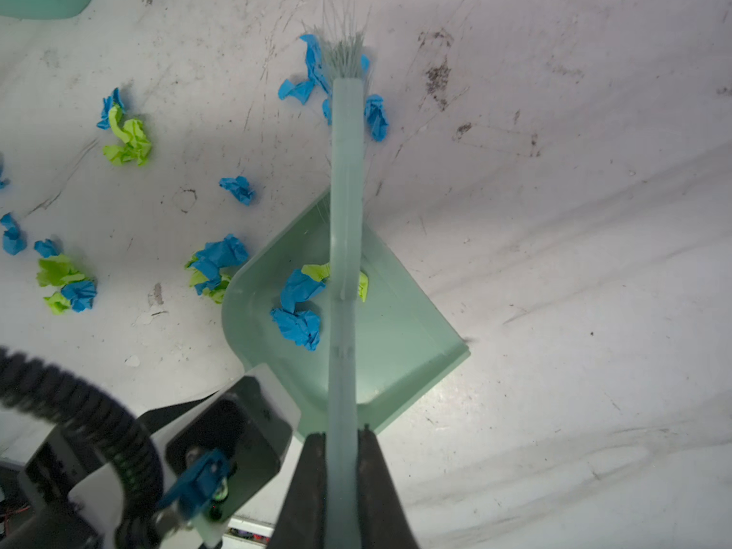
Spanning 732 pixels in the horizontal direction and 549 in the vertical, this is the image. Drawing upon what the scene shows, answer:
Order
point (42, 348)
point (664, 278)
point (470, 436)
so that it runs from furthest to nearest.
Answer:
point (42, 348) > point (470, 436) > point (664, 278)

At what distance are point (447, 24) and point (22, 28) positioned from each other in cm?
39.3

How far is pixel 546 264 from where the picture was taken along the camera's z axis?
218mm

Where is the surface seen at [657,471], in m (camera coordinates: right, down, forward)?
(0.178, 0.114, 0.221)

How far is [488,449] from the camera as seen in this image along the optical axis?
23.8 cm

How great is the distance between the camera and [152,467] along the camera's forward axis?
0.276 feet

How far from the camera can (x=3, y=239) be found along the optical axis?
12.15 inches

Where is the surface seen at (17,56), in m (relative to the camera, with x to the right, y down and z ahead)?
(-0.341, -0.199, 0.280)

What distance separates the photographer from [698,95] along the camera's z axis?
194 mm

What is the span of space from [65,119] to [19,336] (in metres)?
0.223

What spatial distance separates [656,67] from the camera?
7.72 inches

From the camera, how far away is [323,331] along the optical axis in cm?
24.8

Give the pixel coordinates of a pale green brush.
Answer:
(346,184)

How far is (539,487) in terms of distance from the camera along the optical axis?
23.5 centimetres

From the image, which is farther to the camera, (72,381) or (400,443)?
(400,443)

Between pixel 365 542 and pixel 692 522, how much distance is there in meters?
0.269

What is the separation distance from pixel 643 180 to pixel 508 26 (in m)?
0.118

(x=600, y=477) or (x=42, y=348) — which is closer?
(x=600, y=477)
